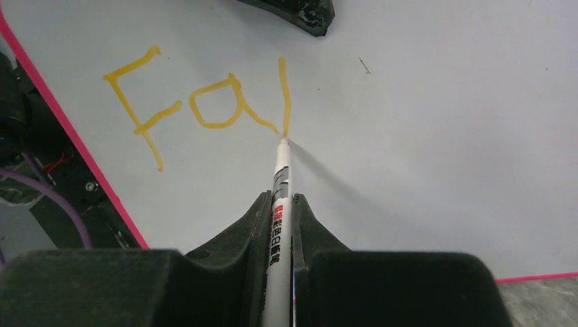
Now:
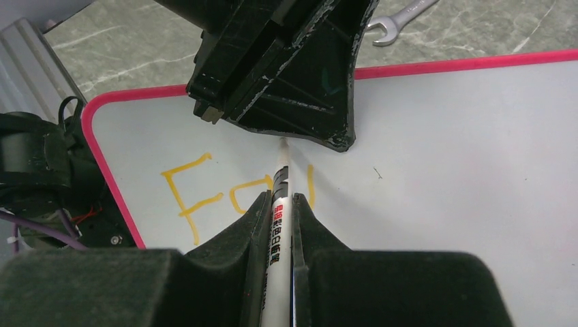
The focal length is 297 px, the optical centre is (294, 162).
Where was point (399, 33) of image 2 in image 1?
out of view
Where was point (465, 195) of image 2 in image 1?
[470, 93]
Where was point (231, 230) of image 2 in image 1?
on the gripper
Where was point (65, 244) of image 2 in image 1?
[40, 193]
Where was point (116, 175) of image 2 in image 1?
[51, 83]
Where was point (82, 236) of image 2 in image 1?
[56, 185]
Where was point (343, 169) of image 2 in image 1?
[323, 63]
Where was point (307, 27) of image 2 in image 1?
moved
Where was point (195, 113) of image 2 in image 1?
moved
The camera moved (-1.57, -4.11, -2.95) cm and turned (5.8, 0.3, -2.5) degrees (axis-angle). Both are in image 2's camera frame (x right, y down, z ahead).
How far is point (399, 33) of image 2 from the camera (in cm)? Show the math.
Match in image 1: out of view, so can't triangulate
Depth by eye ≈ 41.5 cm
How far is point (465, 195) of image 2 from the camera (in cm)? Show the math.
Match in image 1: (470, 93)
Lens distortion: small
With the camera's turn undone = (470, 93) rotated by (-5.8, -0.3, 2.5) degrees = (467, 132)
Parallax in y = 132 - 195 = -63 px
Pixels from centre = 132 - 162 = -30 px
Depth = (focal length * move down - pixels from centre * move ahead) / parallax = (297 * (-4.11) - (-30) * (-2.95)) / (-63) = (-1220.67 - 88.5) / (-63) = -1309.17 / (-63) = 20.8 cm
